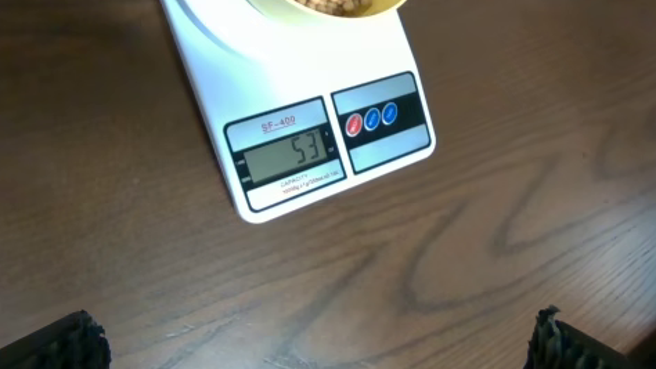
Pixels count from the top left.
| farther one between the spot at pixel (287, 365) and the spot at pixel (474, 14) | spot at pixel (474, 14) |
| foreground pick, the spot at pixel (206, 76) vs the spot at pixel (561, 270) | spot at pixel (206, 76) |
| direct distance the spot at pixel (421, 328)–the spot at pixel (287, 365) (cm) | 10.2 |
